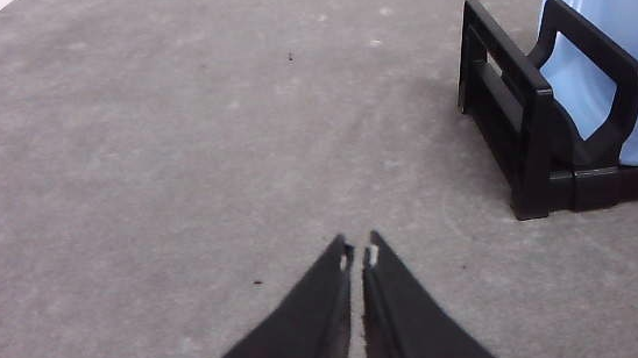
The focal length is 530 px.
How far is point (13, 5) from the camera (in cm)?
63.4
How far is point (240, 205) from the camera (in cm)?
30.5
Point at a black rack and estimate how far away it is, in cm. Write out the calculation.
Pixel: (555, 170)
Edges: (569, 7), (597, 208)
Size in pixels = √((597 - 569)² + (208 - 7)²) = 203 px
Real size ≈ 11.7 cm
Distance = focal length · real size / size in pixels = 530 · 11.7 / 203 = 30.5 cm
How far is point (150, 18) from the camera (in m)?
0.56
